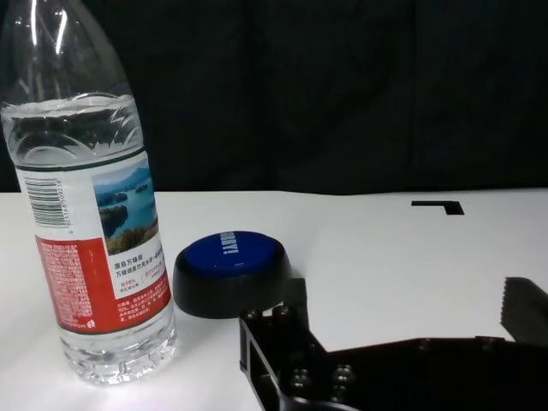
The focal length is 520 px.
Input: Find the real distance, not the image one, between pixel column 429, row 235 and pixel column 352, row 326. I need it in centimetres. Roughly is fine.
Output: 16 centimetres
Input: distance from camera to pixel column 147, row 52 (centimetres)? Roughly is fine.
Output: 57 centimetres
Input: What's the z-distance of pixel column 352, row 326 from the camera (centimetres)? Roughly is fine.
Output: 33 centimetres
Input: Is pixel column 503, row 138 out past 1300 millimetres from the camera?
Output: nope
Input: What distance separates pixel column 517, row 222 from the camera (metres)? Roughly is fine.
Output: 0.47 metres
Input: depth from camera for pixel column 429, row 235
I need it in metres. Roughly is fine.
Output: 0.46 metres
